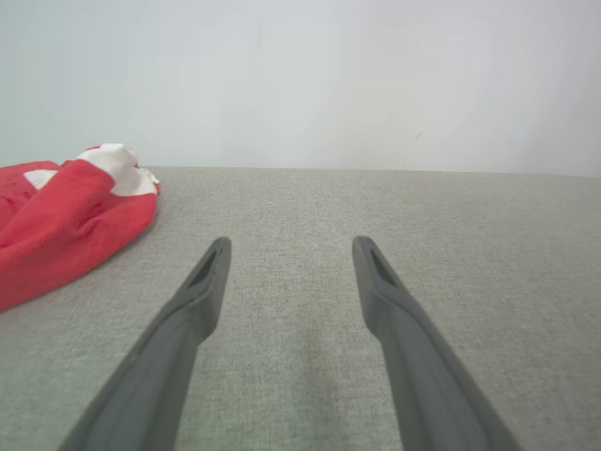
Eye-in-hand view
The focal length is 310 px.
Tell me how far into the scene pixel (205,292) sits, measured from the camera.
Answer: 3.1 in from the camera.
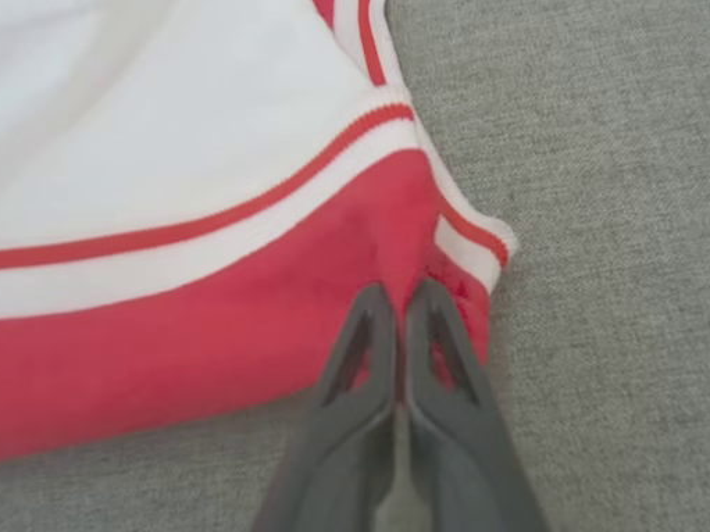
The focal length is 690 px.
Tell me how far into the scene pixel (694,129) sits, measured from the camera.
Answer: 5.7 in from the camera.
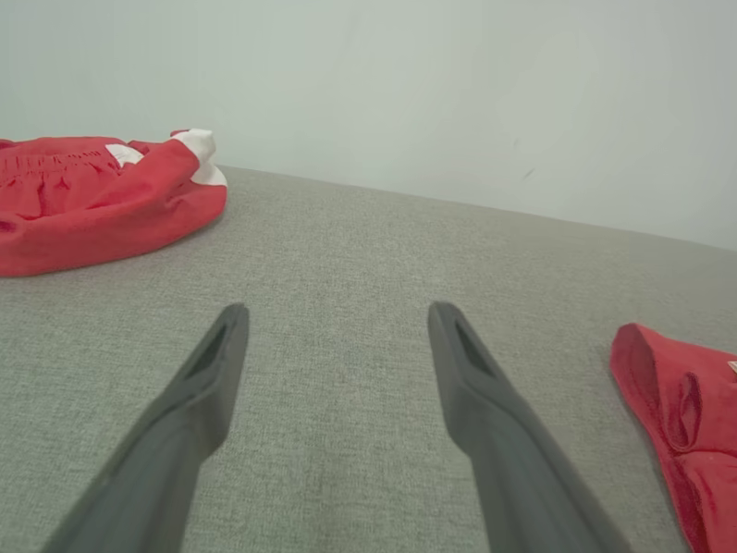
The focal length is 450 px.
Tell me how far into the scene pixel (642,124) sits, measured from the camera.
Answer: 23.9 in from the camera.
